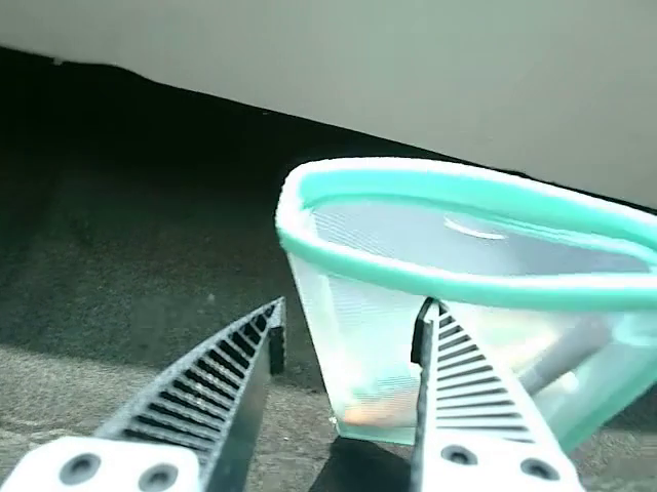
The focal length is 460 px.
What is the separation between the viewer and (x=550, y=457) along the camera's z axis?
0.075 metres

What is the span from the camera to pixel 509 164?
1.533 feet

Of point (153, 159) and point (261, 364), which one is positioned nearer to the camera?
point (261, 364)

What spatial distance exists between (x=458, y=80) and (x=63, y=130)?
1.118ft

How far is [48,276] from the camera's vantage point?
0.345 metres

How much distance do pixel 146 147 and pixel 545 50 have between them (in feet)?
1.113

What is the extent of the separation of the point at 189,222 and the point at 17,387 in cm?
16.7

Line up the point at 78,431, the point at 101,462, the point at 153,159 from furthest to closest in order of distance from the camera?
the point at 153,159 → the point at 78,431 → the point at 101,462

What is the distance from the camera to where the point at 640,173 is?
0.486 m

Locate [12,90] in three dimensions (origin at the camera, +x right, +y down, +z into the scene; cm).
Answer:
(-28.7, -14.6, 41.9)

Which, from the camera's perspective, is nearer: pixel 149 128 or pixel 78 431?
pixel 78 431

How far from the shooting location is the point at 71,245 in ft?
1.181

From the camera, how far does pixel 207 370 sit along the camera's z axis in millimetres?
107

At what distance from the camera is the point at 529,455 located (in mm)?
75

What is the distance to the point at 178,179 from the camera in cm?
40.8

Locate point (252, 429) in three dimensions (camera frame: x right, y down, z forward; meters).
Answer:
(-0.019, 0.042, 0.110)

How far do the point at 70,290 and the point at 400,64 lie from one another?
0.984 feet
